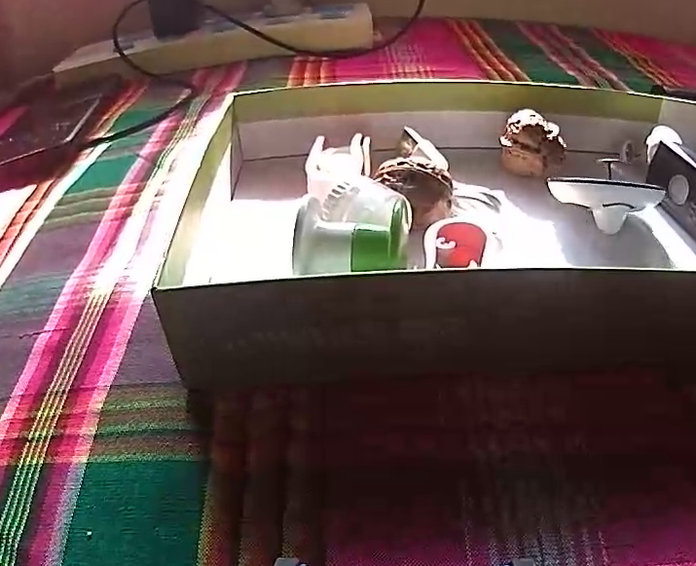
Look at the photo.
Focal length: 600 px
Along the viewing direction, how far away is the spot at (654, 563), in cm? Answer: 11.5 centimetres
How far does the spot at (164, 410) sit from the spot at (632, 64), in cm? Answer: 45.8 centimetres
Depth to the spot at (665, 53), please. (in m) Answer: 0.489 metres
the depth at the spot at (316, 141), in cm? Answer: 25.0 centimetres
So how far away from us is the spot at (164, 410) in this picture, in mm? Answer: 163 millimetres
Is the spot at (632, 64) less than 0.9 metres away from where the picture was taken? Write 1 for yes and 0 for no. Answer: 1
